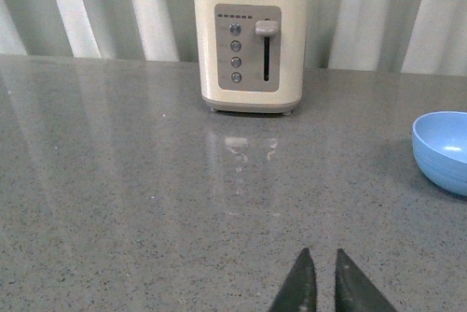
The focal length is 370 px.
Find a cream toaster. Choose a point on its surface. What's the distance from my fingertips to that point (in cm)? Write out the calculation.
Where the fingertips would meet: at (316, 261), depth: about 10.2 cm
Cream toaster: at (250, 8), depth: about 45.5 cm
Forward = object depth - fingertip depth = 45.5 - 10.2 = 35.3 cm
Right of the fingertips: about -5.0 cm
Down from the fingertips: about -23.5 cm
Distance = sqrt(forward^2 + right^2 + down^2) = sqrt(35.3^2 + (-5.0)^2 + (-23.5)^2) = 42.7 cm
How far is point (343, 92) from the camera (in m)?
0.678
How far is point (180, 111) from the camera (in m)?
0.566
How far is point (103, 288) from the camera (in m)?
0.271
